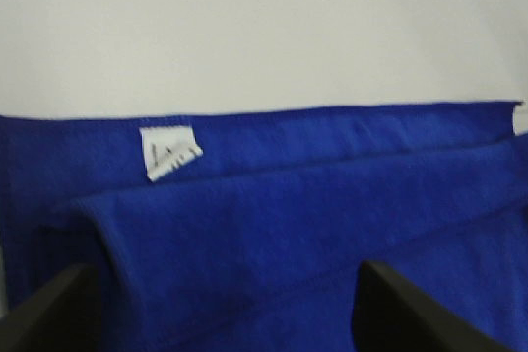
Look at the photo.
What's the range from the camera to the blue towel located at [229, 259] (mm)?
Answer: 203
